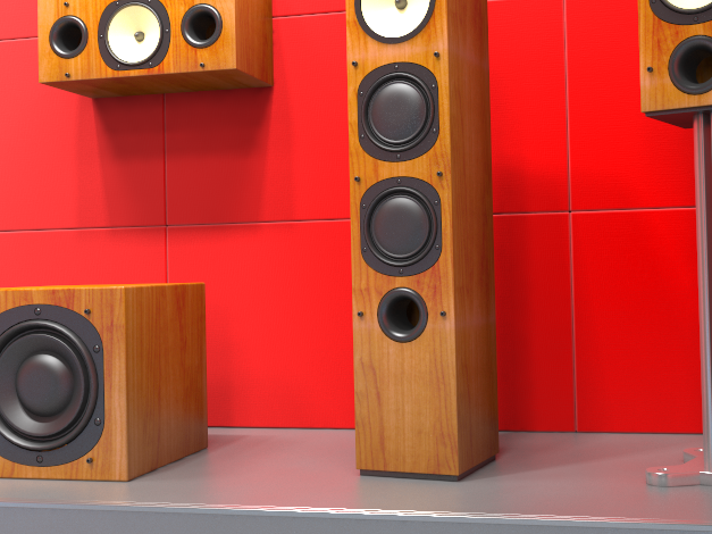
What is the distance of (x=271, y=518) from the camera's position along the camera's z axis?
1624 mm

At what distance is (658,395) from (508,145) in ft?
2.15

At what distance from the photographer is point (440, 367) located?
1.80 m

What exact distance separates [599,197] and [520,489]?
80 centimetres

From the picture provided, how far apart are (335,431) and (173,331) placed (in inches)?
20.6

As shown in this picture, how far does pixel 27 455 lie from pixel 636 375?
1277 millimetres

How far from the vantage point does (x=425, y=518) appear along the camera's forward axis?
1.55 meters

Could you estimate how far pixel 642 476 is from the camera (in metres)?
1.78

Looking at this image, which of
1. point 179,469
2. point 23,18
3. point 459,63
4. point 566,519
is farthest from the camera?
point 23,18

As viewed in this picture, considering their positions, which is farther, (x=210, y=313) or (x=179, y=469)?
(x=210, y=313)

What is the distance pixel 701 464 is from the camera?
176 cm

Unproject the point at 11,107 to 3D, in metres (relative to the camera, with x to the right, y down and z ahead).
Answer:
(-0.89, -0.42, 2.67)

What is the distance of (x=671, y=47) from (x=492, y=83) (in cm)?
66

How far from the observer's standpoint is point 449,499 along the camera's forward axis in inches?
65.5

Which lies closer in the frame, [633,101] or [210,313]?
[633,101]

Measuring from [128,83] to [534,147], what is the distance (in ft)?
3.16

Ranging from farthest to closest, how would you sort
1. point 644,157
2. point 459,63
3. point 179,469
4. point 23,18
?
point 23,18
point 644,157
point 179,469
point 459,63

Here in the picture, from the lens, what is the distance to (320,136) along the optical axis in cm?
243

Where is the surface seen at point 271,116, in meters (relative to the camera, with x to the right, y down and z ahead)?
(-0.20, -0.37, 2.46)

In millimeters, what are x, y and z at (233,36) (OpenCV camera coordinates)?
(-271, -511, 2243)

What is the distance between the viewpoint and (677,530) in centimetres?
144

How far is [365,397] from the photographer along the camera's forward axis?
1868 millimetres
